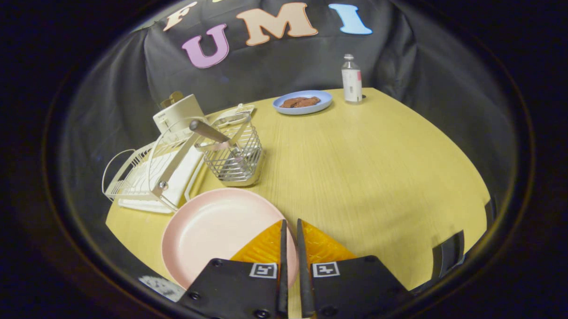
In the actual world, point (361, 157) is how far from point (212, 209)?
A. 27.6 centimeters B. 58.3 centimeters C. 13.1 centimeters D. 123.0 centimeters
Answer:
A
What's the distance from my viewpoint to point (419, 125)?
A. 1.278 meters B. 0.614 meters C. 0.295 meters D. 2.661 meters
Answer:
C
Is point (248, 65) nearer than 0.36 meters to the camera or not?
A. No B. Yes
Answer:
A
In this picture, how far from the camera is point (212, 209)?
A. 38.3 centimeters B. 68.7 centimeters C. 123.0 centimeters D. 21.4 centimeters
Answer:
D
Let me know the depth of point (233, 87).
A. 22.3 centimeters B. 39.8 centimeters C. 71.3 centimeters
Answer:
C
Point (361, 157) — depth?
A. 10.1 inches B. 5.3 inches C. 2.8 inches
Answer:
A
